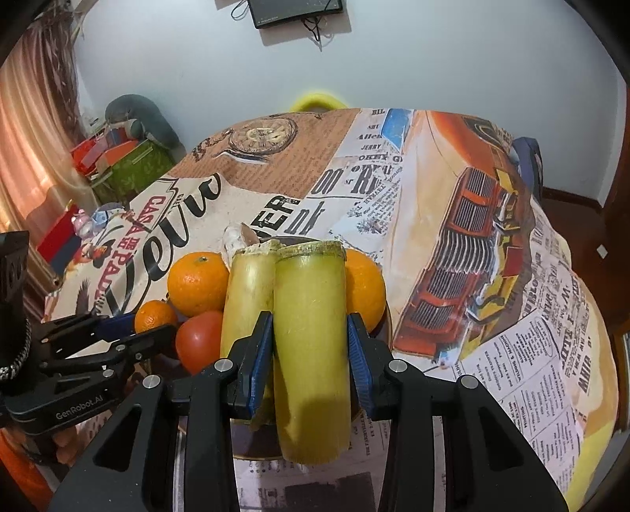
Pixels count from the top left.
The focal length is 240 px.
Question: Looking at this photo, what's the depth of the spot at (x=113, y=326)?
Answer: 14.1 cm

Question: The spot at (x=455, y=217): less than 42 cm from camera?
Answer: Yes

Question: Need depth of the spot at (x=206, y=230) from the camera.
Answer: 29.9 cm

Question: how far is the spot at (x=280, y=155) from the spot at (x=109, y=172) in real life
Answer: 125.6 cm

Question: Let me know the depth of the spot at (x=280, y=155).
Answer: 38.0 cm

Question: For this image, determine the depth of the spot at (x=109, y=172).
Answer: 96.1 cm

